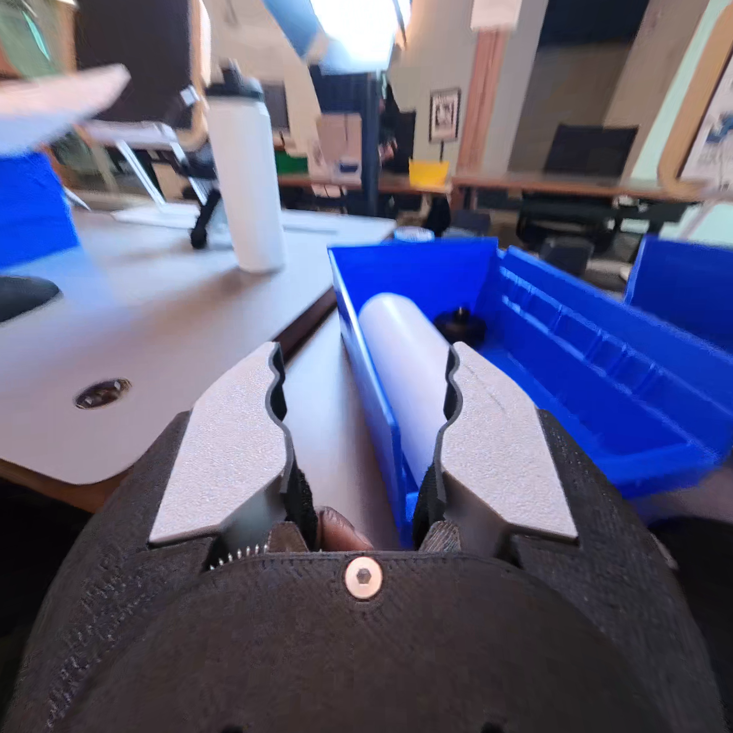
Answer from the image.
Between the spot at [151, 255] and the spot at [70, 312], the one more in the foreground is the spot at [70, 312].
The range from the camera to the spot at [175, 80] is 562 mm.
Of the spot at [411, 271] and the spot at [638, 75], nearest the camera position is the spot at [411, 271].
